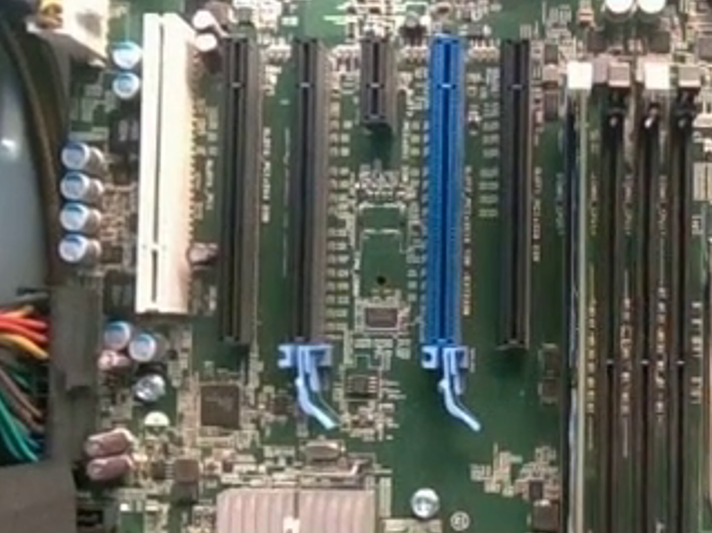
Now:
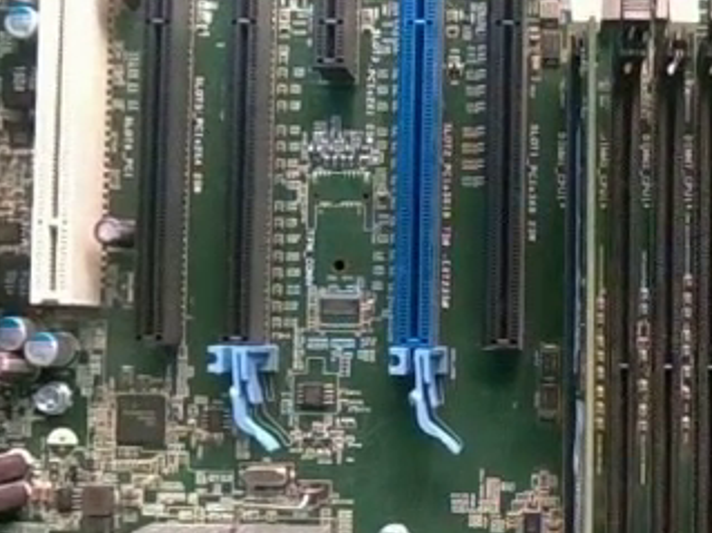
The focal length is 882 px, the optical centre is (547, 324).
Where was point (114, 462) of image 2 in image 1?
[199, 439]
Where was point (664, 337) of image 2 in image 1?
[642, 339]
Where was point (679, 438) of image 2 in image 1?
[654, 419]
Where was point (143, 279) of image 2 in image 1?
[225, 292]
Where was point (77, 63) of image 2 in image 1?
[171, 118]
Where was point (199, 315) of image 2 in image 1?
[267, 321]
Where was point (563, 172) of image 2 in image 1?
[561, 206]
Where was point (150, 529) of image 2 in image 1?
[230, 493]
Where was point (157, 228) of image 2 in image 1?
[235, 251]
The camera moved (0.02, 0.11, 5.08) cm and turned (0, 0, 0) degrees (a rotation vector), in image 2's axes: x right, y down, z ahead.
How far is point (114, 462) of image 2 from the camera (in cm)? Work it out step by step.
Same point in image 1: (199, 439)
Lens distortion: small
Without the rotation = (199, 439) rotated by (0, 0, 0) degrees = (199, 439)
Disparity in x = 199 - 114 = 85 px
Pixels from centre = 199 - 547 = -348 px
Depth = (focal length · move right - pixels from centre · move ahead) / disparity = (882 · 0.02 - (-348) · 5.08) / 85 = (17.64 - (-1767.84)) / 85 = 1785.48 / 85 = 21.0 cm
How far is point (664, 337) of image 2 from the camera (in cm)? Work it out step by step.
Same point in image 1: (642, 339)
Lens distortion: small
Without the rotation = (642, 339) rotated by (0, 0, 0) degrees = (642, 339)
Disparity in x = 642 - 664 = -22 px
Pixels from centre = 642 - 547 = 95 px
Depth = (focal length · move right - pixels from centre · move ahead) / disparity = (882 · 0.02 - 95 · 5.08) / (-22) = (17.64 - 482.6) / (-22) = -464.96 / (-22) = 21.1 cm
